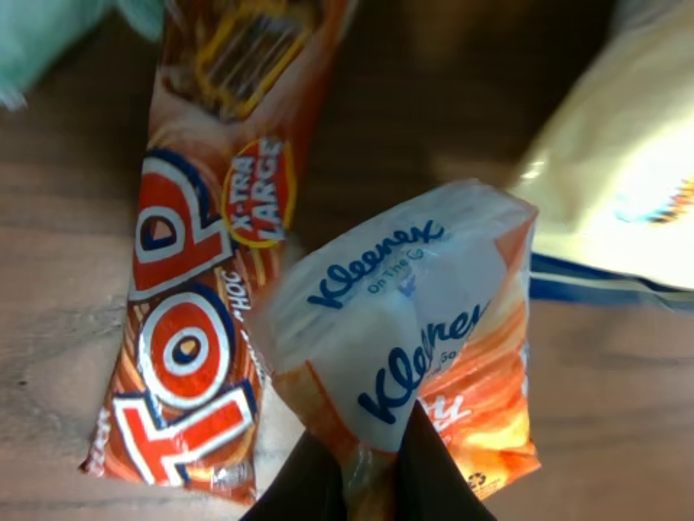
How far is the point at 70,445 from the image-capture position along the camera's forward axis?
146 mm

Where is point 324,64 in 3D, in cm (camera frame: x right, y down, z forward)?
(-0.5, -4.8, 11.4)

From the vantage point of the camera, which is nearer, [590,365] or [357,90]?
[357,90]

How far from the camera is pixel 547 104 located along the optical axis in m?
0.15

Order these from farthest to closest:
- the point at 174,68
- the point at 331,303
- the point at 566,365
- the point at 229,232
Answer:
the point at 566,365 > the point at 229,232 > the point at 174,68 > the point at 331,303

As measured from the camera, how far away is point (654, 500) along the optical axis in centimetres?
20.9

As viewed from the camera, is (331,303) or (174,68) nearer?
(331,303)

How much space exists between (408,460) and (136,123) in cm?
10.9

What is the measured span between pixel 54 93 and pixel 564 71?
0.15m

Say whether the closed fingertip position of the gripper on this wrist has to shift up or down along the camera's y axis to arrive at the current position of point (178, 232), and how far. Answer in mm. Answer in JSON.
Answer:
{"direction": "up", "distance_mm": 40}

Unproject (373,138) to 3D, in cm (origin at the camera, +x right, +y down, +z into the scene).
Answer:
(0.8, -3.6, 13.9)

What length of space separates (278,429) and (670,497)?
0.619 feet

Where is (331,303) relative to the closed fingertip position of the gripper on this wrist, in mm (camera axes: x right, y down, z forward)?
(-4, -27, -21)

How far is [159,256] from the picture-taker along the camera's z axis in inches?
4.35

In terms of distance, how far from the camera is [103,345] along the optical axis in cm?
13.9

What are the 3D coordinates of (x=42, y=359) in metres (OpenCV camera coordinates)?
(-0.088, 0.029, 0.137)

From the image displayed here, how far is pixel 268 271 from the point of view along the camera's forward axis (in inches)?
5.30

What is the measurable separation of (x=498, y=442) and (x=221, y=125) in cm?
9.6

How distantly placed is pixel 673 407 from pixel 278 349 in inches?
7.90

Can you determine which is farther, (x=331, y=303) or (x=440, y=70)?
(x=440, y=70)

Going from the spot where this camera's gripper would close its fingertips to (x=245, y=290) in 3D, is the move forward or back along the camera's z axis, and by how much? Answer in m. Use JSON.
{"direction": "forward", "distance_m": 0.035}

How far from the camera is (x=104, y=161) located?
12.6 centimetres

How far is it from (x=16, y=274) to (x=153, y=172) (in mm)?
58

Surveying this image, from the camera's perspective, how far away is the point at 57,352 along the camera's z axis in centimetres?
13.7

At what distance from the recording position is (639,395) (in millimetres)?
190

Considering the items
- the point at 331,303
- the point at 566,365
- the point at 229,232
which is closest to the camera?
the point at 331,303

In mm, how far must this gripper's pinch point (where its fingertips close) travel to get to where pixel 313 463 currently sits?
27
